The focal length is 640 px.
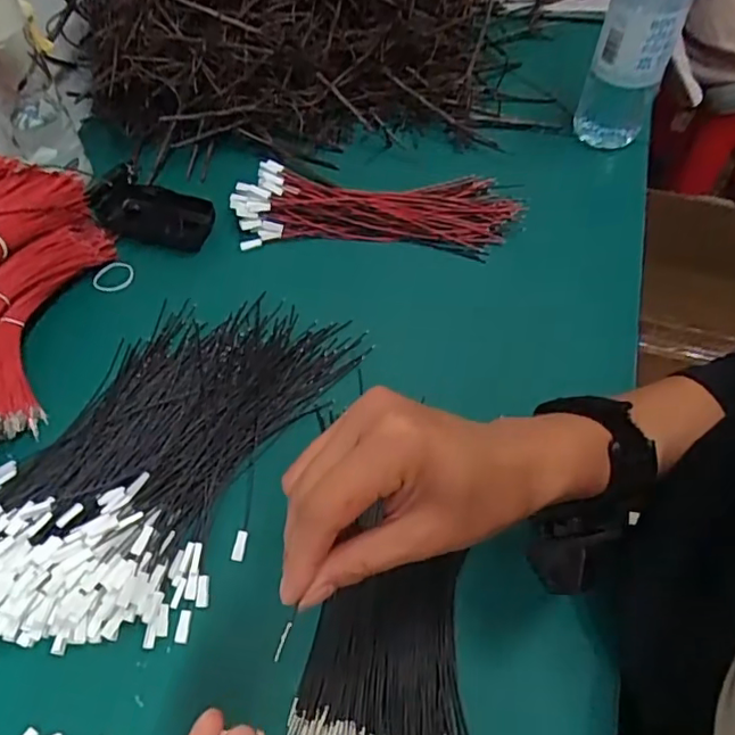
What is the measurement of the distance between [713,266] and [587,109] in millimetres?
774

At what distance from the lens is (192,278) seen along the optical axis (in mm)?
567

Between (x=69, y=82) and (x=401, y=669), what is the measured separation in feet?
2.21

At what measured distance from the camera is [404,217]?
23.78 inches

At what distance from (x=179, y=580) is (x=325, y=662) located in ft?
0.36

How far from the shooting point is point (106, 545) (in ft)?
1.29

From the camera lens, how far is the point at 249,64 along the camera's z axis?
633mm

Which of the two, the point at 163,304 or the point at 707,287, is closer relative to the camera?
the point at 163,304

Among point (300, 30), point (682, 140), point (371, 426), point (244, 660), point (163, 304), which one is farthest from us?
point (682, 140)

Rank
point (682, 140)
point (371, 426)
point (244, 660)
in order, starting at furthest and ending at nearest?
point (682, 140), point (244, 660), point (371, 426)

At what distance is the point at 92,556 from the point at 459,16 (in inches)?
25.27

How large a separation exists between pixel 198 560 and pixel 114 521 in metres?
0.06

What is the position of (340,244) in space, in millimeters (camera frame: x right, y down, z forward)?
(-26, -113, 598)

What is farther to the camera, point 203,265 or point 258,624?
point 203,265

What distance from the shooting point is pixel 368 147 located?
2.214ft

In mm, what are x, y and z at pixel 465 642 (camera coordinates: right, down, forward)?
(59, 167, 389)

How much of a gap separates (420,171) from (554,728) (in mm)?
500

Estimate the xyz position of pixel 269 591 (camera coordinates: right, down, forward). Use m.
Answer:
(-0.065, 0.147, 0.414)

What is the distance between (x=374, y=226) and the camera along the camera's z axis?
0.60 metres

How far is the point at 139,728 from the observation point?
1.191 ft

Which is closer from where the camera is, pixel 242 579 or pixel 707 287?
pixel 242 579

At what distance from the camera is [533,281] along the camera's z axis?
601mm

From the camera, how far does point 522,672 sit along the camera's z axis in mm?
384
